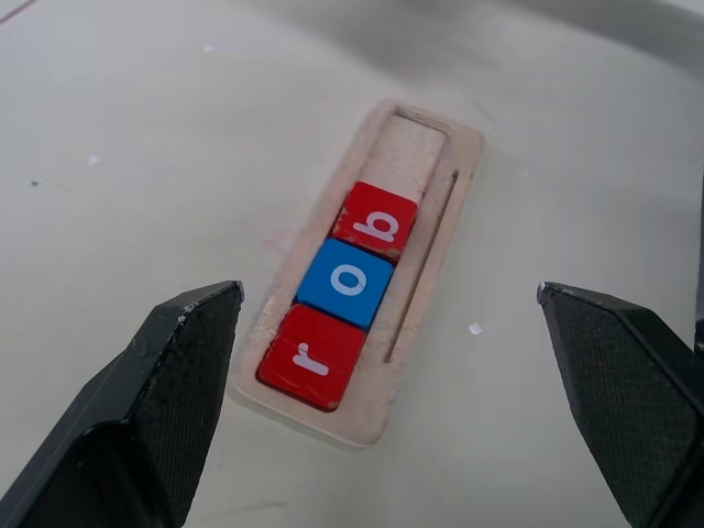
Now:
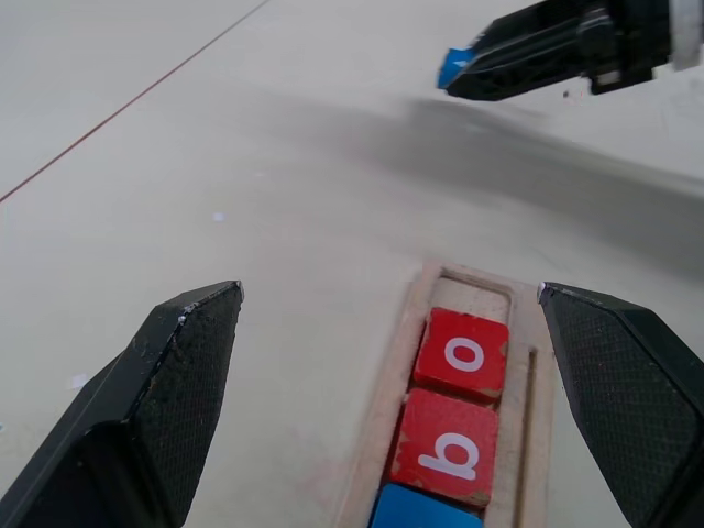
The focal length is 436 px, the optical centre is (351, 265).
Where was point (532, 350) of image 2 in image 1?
[455, 172]
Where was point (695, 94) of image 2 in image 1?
out of view
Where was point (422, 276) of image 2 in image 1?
[379, 111]
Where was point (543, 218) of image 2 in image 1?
[491, 79]
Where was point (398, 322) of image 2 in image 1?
[354, 143]
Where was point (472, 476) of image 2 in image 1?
[390, 238]
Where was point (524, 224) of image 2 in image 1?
[473, 82]
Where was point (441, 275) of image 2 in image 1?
[394, 113]
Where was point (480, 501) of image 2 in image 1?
[393, 253]
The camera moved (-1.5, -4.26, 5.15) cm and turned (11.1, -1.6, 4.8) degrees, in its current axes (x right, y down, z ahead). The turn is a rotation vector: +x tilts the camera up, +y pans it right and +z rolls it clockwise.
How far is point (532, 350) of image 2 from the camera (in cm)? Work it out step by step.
In image 1: (455, 172)
Lens distortion: small
Corrected for the turn = (455, 172) rotated by (-11.1, 1.6, -4.8) degrees = (461, 249)
Parallax in y = 249 − 350 = -101 px
Pixels from centre = 249 − 265 = -16 px
Depth = (focal length × move down − pixels from centre × move ahead) ÷ parallax = (436 × (-4.26) − (-16) × 5.15) ÷ (-101) = (-1857.36 − (-82.4)) ÷ (-101) = -1774.96 ÷ (-101) = 17.6 cm
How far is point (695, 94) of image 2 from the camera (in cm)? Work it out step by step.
In image 1: out of view, so can't triangulate
Estimated depth ≈ 31.5 cm
